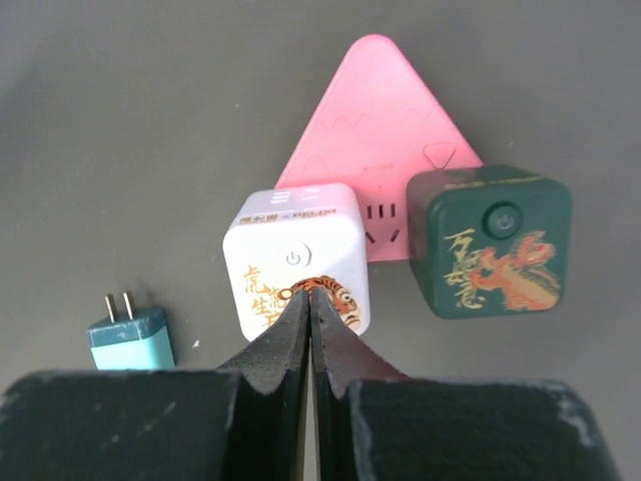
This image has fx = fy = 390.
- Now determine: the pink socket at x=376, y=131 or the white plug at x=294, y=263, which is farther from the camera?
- The pink socket
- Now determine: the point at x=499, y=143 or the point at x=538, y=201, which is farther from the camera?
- The point at x=499, y=143
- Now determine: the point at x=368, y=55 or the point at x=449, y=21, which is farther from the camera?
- The point at x=449, y=21
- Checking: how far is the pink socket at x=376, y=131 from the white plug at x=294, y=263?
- Roughly 0.083 m
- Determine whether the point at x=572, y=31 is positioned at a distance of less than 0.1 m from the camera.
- No
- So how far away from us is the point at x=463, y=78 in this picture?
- Roughly 0.233 m
